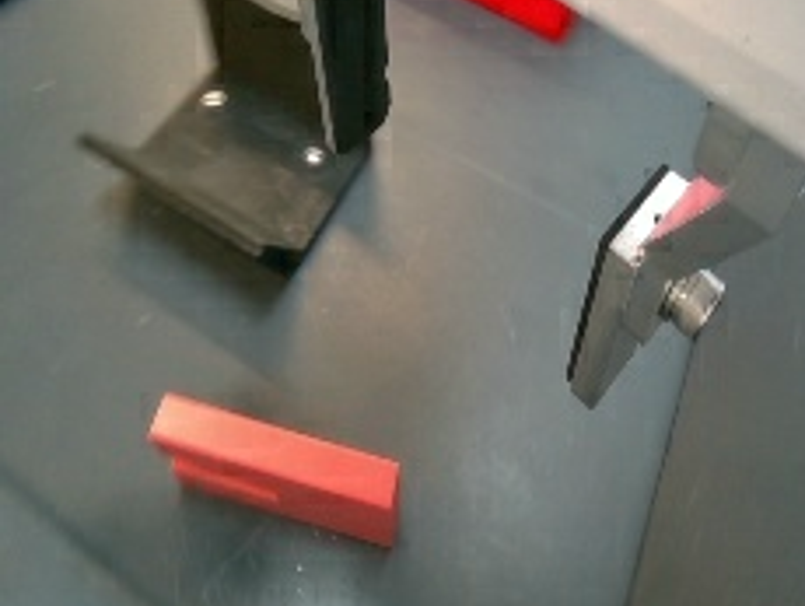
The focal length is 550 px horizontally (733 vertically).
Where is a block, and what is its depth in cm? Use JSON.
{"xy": [344, 492], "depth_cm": 21.2}
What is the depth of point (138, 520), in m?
0.243
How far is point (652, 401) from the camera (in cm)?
28.2
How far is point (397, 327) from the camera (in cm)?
29.2
